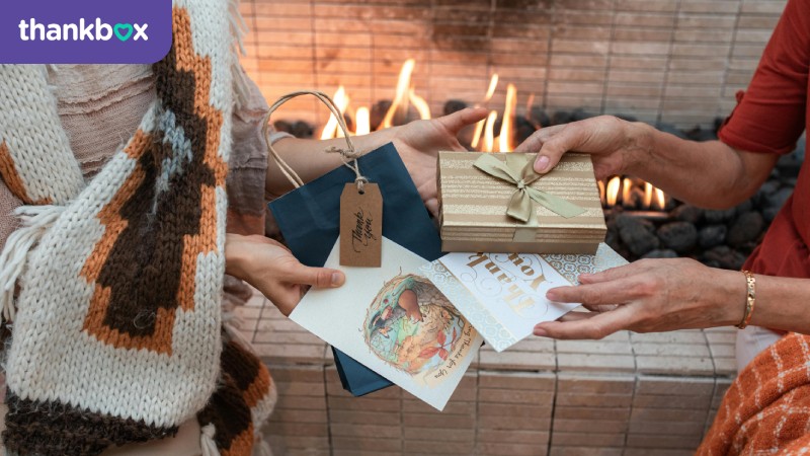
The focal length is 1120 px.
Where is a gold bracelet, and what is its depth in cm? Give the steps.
Position in the image: (748, 299)
Endpoints: (744, 328), (750, 272)
Size in the image = sqrt((750 - 744)**2 + (328 - 272)**2) = 56 px
Real size ~ 5.5 cm
Depth = focal length * real size / size in the image = 1120 * 5.5 / 56 = 110.0 cm
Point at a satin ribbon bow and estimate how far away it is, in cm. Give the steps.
Position in the image: (523, 191)
Endpoints: (481, 155), (569, 218)
Size in the image = sqrt((569 - 481)**2 + (218 - 155)**2) = 108 px
Real size ~ 10.4 cm
Depth = focal length * real size / size in the image = 1120 * 10.4 / 108 = 107.9 cm
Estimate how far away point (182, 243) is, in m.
1.061
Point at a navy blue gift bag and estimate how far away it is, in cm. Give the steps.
Position in the image: (322, 231)
Endpoints: (346, 389), (362, 156)
Size in the image = sqrt((362 - 346)**2 + (389 - 156)**2) = 234 px
Real size ~ 22.6 cm
Depth = focal length * real size / size in the image = 1120 * 22.6 / 234 = 108.2 cm
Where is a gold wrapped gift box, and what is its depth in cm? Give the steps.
Position in the image: (511, 195)
Endpoints: (438, 197), (602, 213)
Size in the image = sqrt((602 - 438)**2 + (213 - 197)**2) = 165 px
Real size ~ 15.6 cm
Depth = focal length * real size / size in the image = 1120 * 15.6 / 165 = 105.9 cm
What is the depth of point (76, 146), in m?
1.075
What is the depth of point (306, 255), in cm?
108.8
